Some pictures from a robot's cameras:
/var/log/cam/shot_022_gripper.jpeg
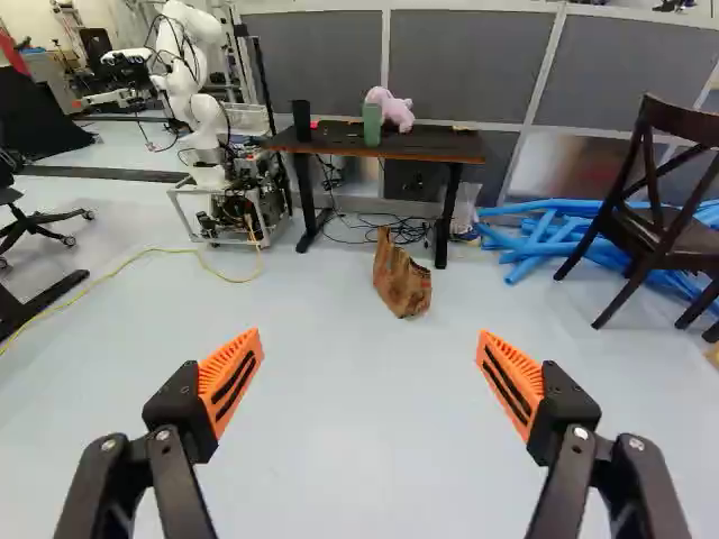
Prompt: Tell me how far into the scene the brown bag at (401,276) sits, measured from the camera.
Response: The depth is 1.25 m.

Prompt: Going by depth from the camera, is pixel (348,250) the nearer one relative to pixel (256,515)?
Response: Nope.

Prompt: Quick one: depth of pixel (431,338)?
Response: It's about 1.23 m away.

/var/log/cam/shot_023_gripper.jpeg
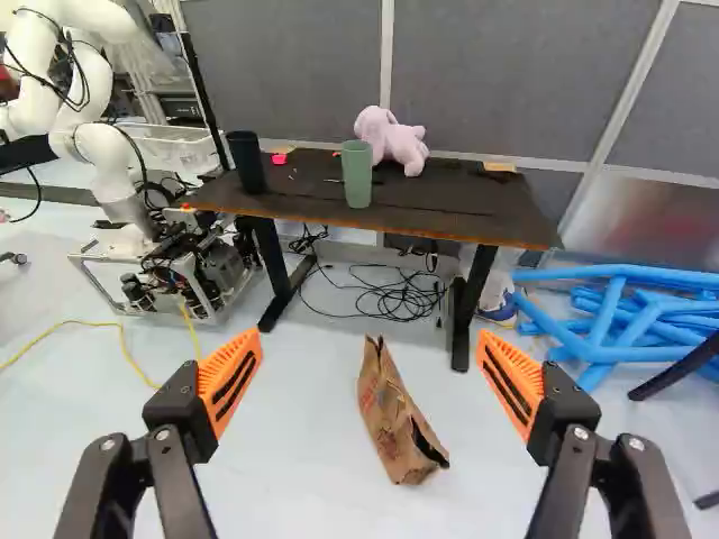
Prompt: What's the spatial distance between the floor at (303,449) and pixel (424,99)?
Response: roughly 1.36 m

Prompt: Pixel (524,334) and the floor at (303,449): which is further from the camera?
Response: Pixel (524,334), I'd say.

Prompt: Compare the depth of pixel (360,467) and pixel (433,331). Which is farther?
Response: Pixel (433,331) is further.

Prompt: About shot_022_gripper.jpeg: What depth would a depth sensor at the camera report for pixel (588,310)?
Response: Around 1.36 m.

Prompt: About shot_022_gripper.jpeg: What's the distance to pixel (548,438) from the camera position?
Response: That's 0.11 m.

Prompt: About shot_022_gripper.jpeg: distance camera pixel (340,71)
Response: I'd estimate 1.59 m.

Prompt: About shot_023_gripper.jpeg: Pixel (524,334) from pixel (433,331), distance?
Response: Around 0.41 m.

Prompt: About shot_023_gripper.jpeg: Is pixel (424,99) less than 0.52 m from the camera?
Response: Nope.

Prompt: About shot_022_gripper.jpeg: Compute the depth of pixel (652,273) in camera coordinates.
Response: It's about 1.49 m away.

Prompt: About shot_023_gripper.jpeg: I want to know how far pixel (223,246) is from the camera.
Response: Depth: 1.26 m.

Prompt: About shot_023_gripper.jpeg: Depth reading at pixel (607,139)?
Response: Roughly 0.99 m from the viewpoint.

